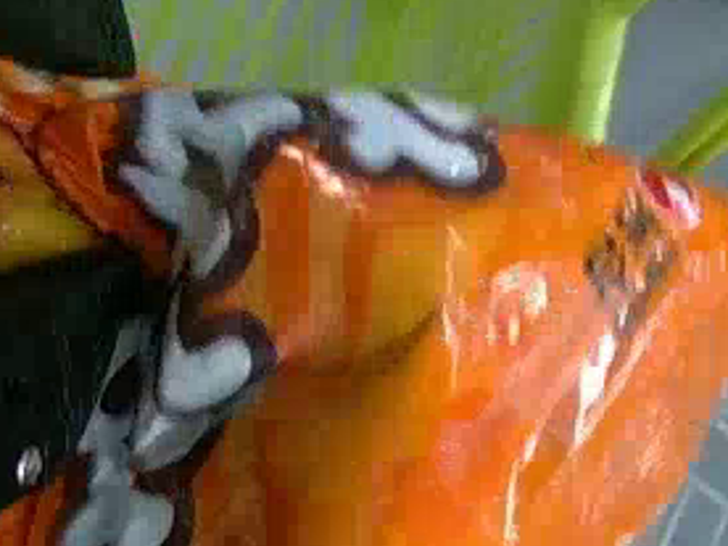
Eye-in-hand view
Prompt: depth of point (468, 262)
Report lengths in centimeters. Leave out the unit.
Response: 13.5

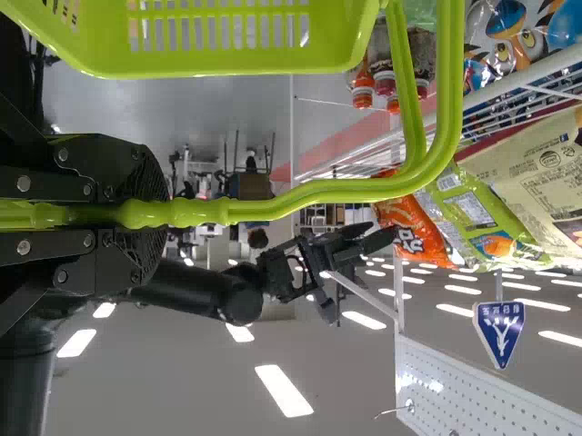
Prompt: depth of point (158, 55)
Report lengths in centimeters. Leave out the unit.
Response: 29.9

